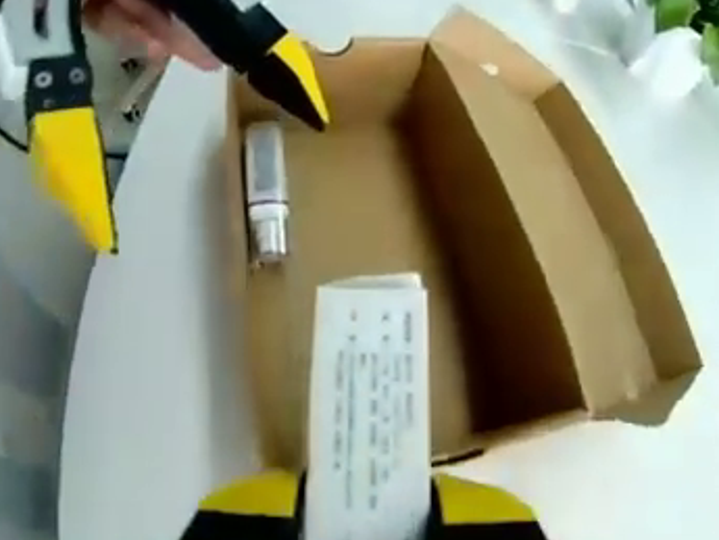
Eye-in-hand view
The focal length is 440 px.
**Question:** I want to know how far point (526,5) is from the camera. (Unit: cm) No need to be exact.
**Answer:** around 56 centimeters

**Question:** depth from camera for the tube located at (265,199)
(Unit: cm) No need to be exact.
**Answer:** around 29 centimeters

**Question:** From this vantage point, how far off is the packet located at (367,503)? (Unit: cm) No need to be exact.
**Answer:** around 9 centimeters

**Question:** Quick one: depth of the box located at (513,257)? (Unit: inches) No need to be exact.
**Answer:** around 10 inches

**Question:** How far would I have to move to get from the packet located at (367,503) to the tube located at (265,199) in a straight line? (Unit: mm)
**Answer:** around 236 millimeters

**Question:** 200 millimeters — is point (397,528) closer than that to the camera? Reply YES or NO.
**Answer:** YES

